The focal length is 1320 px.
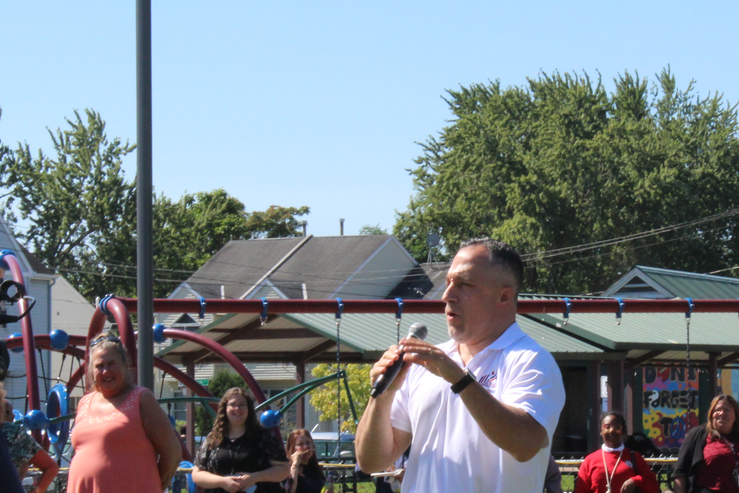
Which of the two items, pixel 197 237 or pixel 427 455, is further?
pixel 197 237

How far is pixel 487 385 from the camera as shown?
4097mm

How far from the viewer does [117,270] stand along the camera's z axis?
2949 inches

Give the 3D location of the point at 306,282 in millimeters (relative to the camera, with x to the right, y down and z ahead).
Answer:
(-2962, 1707, 62589)

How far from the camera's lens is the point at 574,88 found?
2733 inches

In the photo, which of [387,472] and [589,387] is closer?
[387,472]

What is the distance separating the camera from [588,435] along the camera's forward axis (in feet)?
92.5

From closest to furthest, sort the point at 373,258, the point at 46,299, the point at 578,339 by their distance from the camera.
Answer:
the point at 578,339
the point at 46,299
the point at 373,258

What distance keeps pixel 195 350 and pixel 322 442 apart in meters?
5.35

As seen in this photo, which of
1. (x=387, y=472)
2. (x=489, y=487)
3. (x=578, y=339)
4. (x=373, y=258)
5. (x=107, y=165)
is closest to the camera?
(x=489, y=487)

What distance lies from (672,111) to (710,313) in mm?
45342

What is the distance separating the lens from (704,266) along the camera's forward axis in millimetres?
64379

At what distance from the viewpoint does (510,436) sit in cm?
376

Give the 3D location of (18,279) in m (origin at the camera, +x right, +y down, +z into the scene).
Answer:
(-3.63, 0.35, 13.98)

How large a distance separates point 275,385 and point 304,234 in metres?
13.3

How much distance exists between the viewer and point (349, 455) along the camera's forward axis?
25.8 m

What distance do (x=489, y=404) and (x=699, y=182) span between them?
62.0 metres

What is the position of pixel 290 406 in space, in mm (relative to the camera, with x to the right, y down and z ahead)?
(-1156, 2352, 19434)

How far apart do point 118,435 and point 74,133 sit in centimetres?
6817

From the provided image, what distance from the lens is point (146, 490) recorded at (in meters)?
6.91

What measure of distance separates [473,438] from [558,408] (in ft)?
0.90

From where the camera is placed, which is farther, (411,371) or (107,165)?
(107,165)

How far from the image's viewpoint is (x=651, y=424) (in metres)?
31.0
